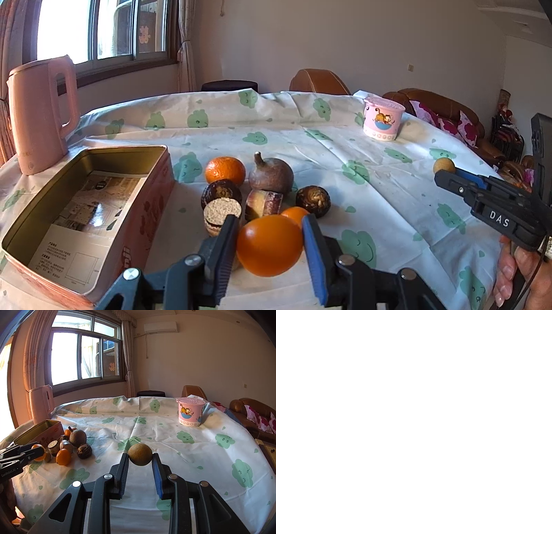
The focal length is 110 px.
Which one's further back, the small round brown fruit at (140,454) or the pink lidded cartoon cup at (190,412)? The pink lidded cartoon cup.
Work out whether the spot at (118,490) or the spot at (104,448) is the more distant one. The spot at (104,448).
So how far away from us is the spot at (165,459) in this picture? Approximately 20.1 cm.
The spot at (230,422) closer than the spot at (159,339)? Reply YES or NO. YES.
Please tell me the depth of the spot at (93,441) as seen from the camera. Approximately 26.7 cm.
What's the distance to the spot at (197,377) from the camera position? Approximately 188.1 cm.
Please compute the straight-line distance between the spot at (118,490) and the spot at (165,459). Approximately 15.4 cm.
